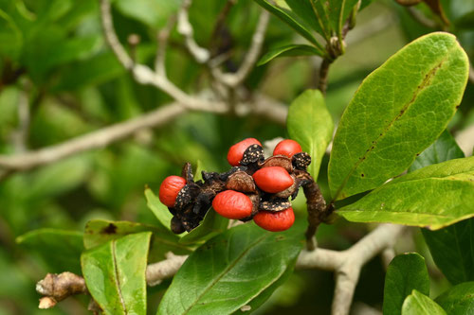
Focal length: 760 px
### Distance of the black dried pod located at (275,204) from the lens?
Roughly 21.6 centimeters.

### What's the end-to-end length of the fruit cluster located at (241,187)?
Probably 4.1 centimeters.

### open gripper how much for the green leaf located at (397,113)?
My estimate is 2.6 centimeters.

